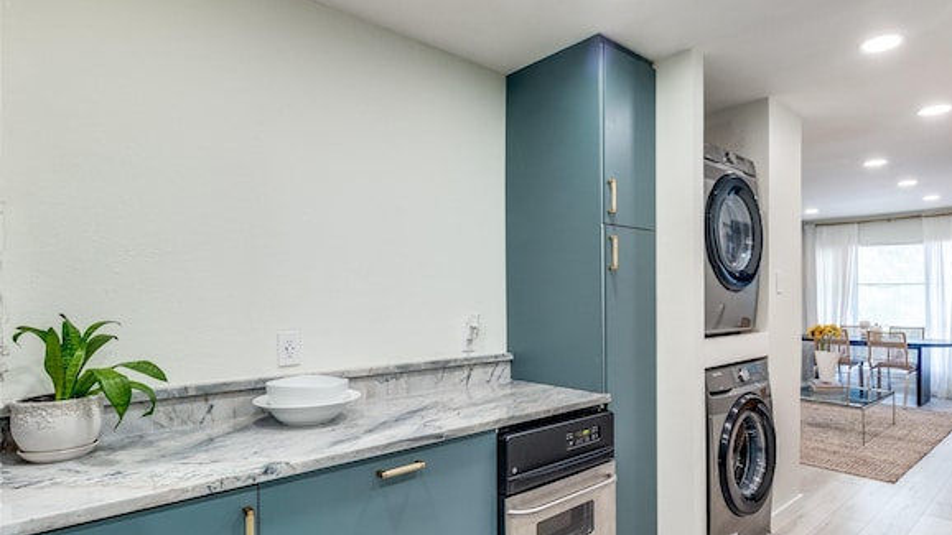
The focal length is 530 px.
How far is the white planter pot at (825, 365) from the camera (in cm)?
447.9
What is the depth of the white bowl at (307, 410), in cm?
160.7
